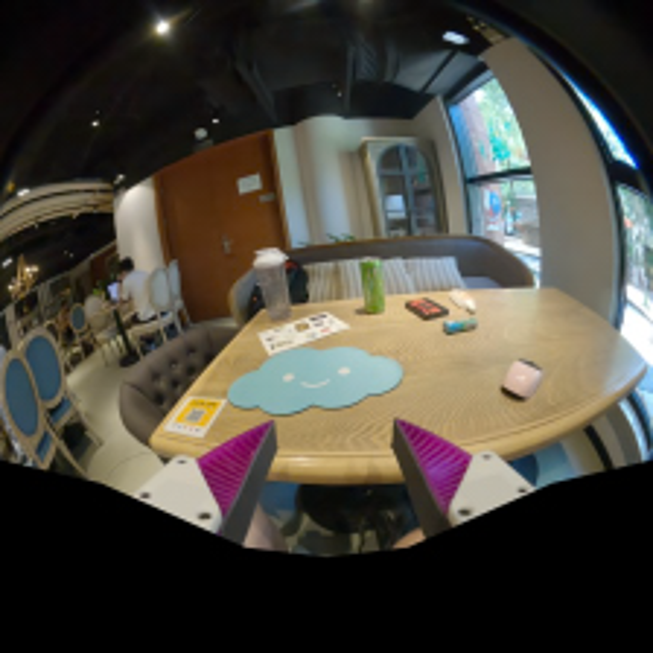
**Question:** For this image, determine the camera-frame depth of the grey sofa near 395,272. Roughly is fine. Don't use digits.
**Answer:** one hundred forty-six centimetres

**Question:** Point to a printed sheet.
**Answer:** 301,333

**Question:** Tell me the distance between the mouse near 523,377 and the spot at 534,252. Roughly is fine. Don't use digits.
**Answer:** one hundred seventy-five centimetres

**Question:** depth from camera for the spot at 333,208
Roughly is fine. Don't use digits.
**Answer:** two hundred seventy-eight centimetres

